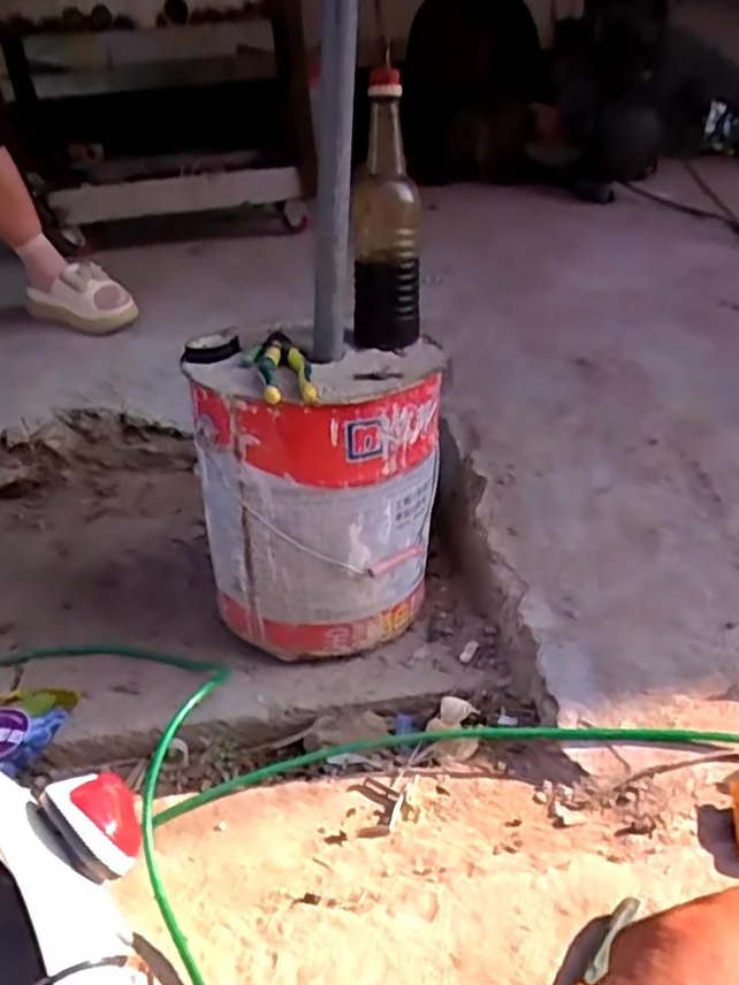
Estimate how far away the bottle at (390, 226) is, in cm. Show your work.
Endpoints: (386, 66), (386, 351)
Actual span ≈ 31.5 cm
Span in pixels = 351 − 66 = 285 px
Focal length ≈ 780 px
Depth = focal length × actual span / span in pixels = 780 × 31.5 / 285 = 86.2 cm
